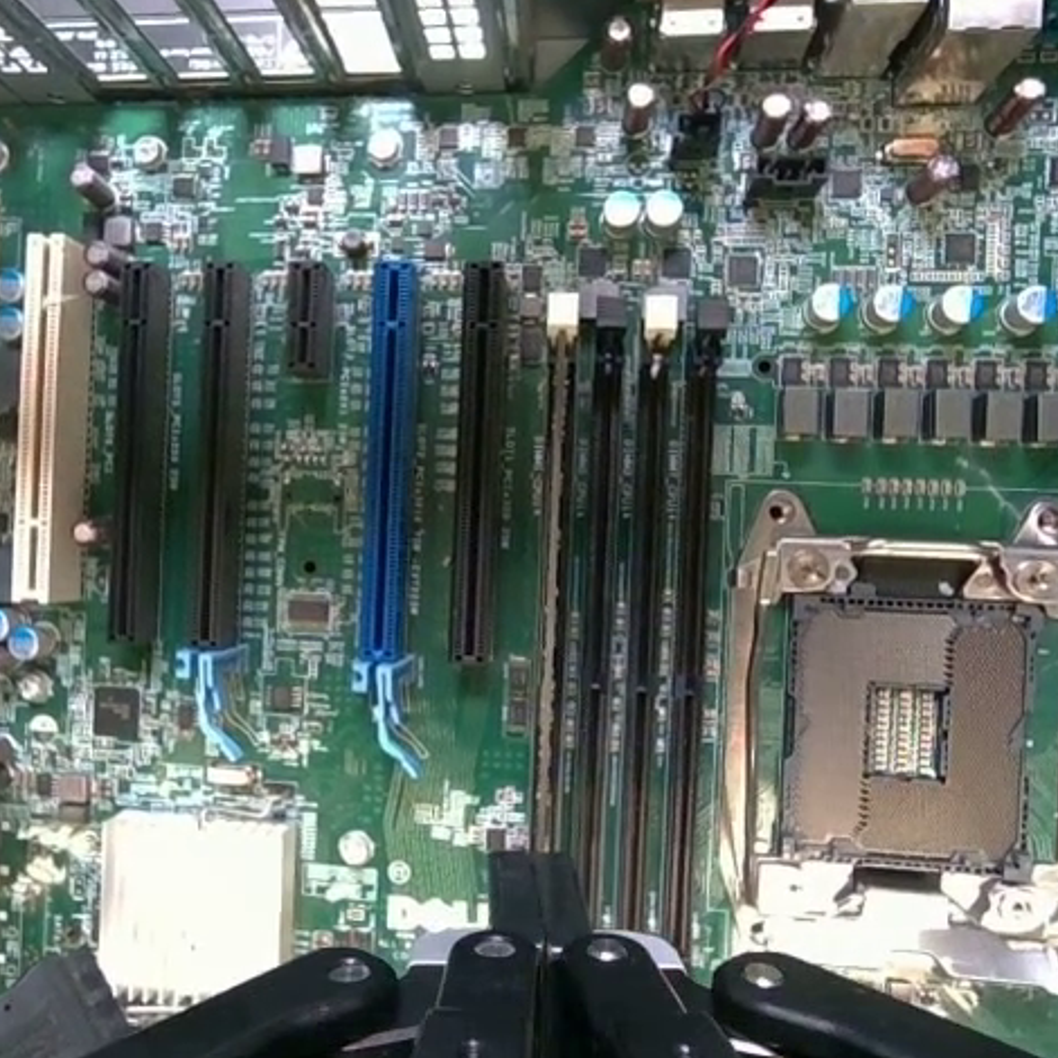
<question>Can I get the width of the processor socket in inches? Tell me briefly.</question>
<answer>The width of the processor socket is 1.9 in.</answer>
<question>Tell me how far it is between the ram located at x=554, y=579 and the processor socket located at x=912, y=716. Answer in inches. Answer in a sentence.</question>
<answer>The ram and the processor socket sit about 3.3 in from each other.</answer>
<question>Estimate depth: the processor socket. Answer in inches. Answer in a sentence.</question>
<answer>From the lens, the processor socket is about 7.6 in away.</answer>
